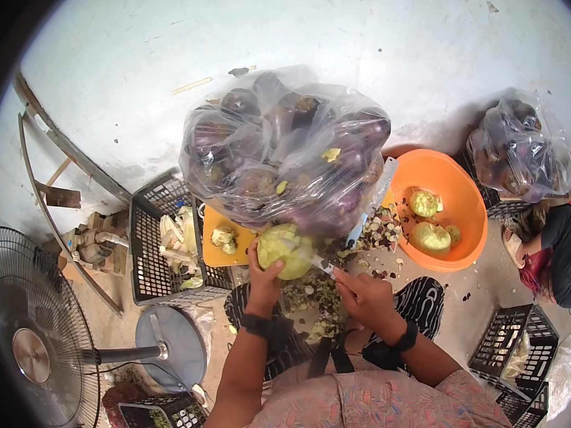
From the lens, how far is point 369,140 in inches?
15.51

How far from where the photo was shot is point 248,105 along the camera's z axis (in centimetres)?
48.7

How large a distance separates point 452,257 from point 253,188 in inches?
29.75

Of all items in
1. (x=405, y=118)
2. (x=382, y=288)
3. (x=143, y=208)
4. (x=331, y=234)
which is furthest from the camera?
(x=143, y=208)

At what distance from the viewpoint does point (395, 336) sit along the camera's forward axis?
27.0 centimetres

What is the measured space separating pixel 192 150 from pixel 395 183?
83.0 centimetres

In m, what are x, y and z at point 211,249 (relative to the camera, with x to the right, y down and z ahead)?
(-0.220, 0.103, 0.620)

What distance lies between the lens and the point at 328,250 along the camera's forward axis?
0.57 metres

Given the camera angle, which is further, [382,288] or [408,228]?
[408,228]

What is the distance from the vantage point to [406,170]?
874 millimetres

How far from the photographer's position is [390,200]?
613 mm

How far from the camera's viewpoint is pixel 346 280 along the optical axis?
326mm

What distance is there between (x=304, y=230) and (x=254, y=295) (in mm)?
175

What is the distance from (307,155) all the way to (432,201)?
681 millimetres

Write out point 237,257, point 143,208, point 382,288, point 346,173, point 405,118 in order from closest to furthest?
point 382,288, point 346,173, point 237,257, point 405,118, point 143,208

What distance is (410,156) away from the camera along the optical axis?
830 millimetres

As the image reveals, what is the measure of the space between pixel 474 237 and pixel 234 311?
90.8cm

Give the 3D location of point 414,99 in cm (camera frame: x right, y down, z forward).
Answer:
(46.1, -43.9, 63.3)

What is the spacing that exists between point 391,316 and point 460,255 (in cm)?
61.9

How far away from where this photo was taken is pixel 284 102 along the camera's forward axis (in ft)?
1.53

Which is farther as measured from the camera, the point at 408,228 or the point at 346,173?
the point at 408,228

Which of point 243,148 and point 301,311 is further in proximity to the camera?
point 301,311

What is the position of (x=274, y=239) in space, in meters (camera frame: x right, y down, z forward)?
(-0.020, 0.045, 0.393)
